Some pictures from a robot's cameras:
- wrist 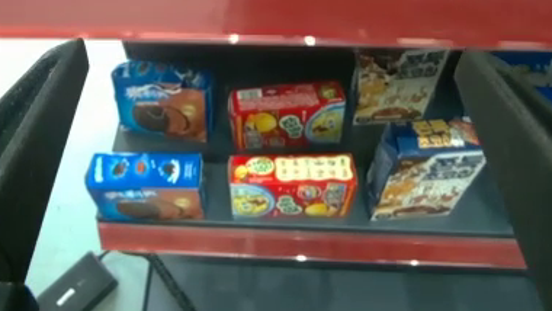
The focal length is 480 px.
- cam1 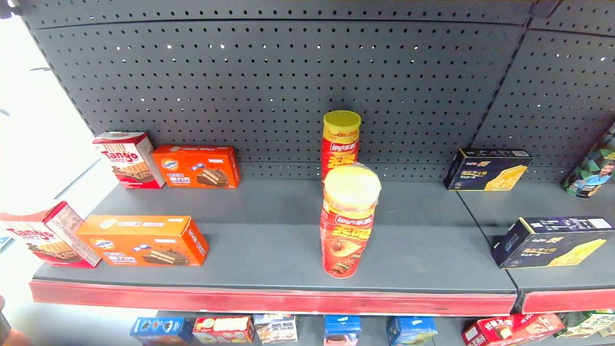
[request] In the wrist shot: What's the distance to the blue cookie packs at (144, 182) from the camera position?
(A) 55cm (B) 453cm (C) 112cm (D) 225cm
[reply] A
